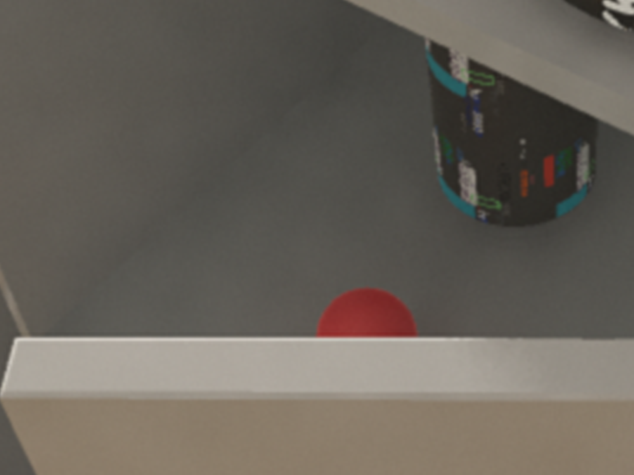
| the surface at (280, 183) distance from lens | 0.759 m |
| the surface at (455, 88) range from camera | 0.663 m |
| 3D distance between the surface at (280, 183) and the surface at (308, 116) | 0.045 m |
| lens-to-surface at (493, 225) distance | 0.724 m |
